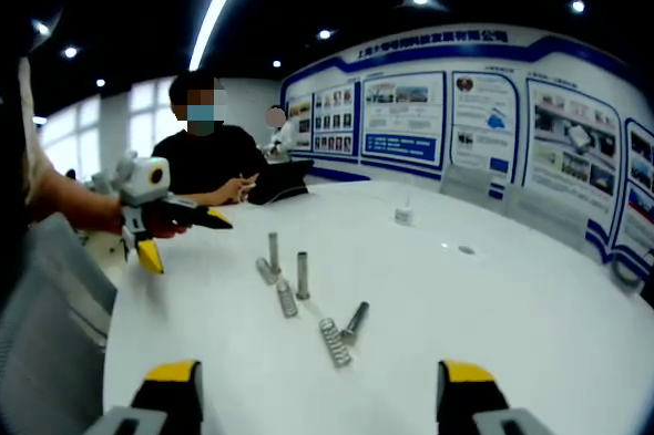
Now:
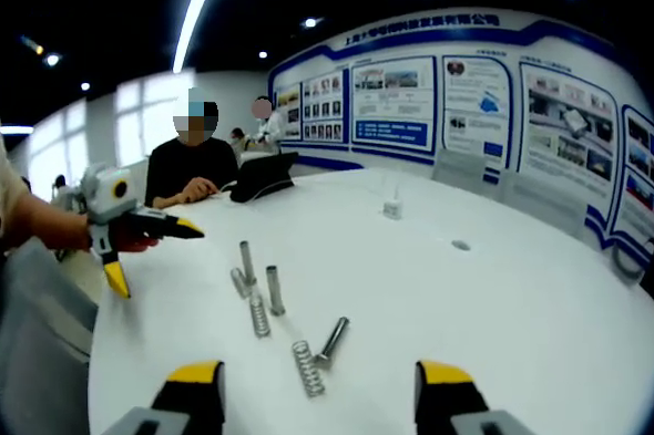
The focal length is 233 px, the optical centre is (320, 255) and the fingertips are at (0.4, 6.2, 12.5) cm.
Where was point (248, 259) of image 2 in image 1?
[276, 250]
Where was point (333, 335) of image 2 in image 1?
[355, 316]
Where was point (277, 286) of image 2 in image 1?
[305, 272]
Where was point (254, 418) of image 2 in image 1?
[278, 393]
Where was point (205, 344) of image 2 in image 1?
[233, 323]
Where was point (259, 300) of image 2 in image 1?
[286, 286]
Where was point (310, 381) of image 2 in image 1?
[337, 354]
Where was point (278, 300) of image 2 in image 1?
[305, 285]
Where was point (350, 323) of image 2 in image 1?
[369, 308]
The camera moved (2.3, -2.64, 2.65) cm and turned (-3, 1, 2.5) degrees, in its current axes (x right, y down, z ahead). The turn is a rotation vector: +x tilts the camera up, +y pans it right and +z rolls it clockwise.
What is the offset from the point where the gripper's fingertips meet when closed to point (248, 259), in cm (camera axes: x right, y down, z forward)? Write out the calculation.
Same point in image 1: (276, 250)
Lens distortion: too large to triangulate
Depth ≈ 27.9 cm
Right of the camera ≈ -8.9 cm
Down from the camera ≈ 0.5 cm
From the fingertips = (right, down, depth) - fingertips = (-8.9, 0.5, 27.9) - (0.4, 6.2, 12.5) = (-9.3, -5.7, 15.4) cm
Would the fingertips close on that exact spot? no
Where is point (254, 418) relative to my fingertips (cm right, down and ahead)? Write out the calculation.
Same point in image 1: (278, 393)
Lens distortion: too large to triangulate
Depth ≈ 14.0 cm
Right of the camera ≈ -5.0 cm
Down from the camera ≈ 12.5 cm
From the fingertips = (right, down, depth) - fingertips = (-5.0, 12.5, 14.0) - (0.4, 6.2, 12.5) = (-5.4, 6.3, 1.5) cm
Would the fingertips close on that exact spot? no
